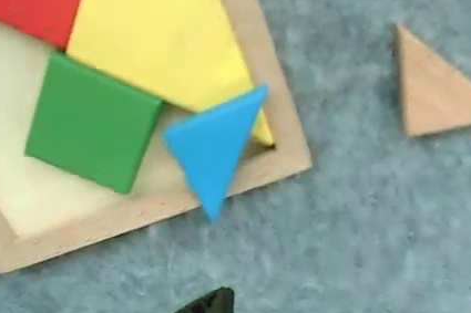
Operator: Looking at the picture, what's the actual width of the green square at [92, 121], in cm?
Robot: 3.5 centimetres
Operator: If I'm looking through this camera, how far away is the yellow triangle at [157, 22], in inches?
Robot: 5.7 inches
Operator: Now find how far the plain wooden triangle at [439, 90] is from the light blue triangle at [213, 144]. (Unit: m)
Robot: 0.071 metres
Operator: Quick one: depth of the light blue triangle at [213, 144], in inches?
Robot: 6.0 inches
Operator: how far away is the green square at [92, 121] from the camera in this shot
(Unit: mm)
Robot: 156 millimetres
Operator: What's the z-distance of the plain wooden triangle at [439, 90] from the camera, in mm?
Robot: 153 millimetres
